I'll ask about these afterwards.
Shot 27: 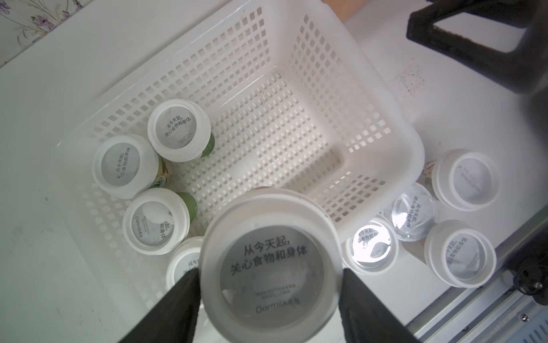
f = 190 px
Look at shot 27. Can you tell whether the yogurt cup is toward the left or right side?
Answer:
left
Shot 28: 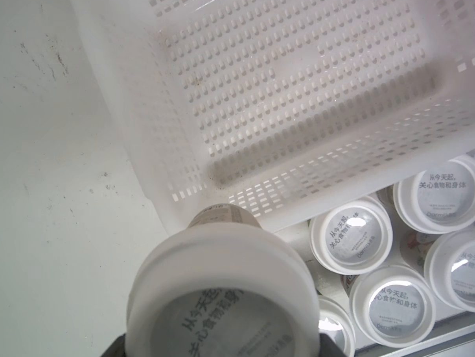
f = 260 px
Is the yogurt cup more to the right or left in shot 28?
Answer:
right
